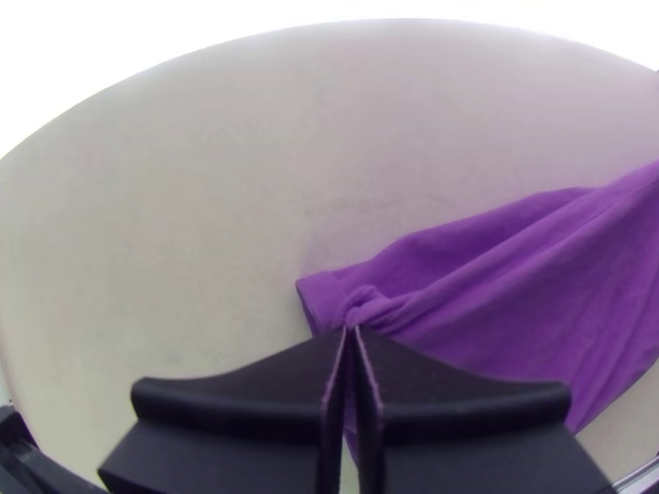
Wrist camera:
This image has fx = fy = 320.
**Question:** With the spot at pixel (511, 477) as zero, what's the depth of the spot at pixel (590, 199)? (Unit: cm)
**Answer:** Estimated 13 cm.

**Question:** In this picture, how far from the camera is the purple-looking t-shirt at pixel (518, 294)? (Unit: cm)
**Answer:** I'd say 15 cm.

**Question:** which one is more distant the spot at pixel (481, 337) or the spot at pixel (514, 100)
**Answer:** Farther: the spot at pixel (514, 100)

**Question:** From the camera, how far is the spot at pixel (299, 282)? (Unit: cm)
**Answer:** I'd estimate 16 cm.

